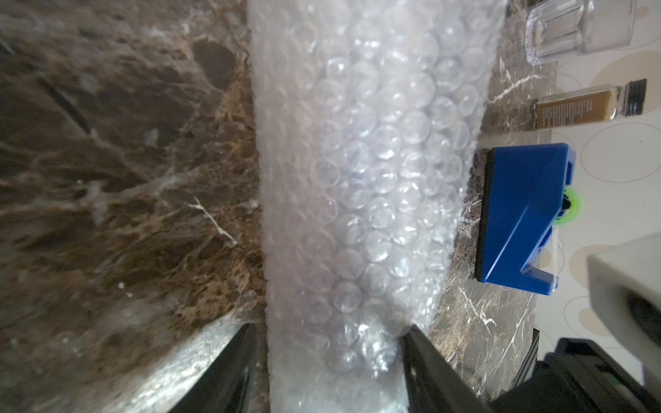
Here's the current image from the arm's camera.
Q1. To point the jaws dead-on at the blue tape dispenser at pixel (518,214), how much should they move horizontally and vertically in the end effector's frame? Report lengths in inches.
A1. right by 8.1 inches, down by 1.2 inches

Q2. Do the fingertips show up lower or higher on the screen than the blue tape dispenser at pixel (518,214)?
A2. lower

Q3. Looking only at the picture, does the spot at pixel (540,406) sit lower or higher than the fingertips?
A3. lower

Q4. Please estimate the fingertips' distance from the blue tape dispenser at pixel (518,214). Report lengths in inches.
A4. 10.3 inches

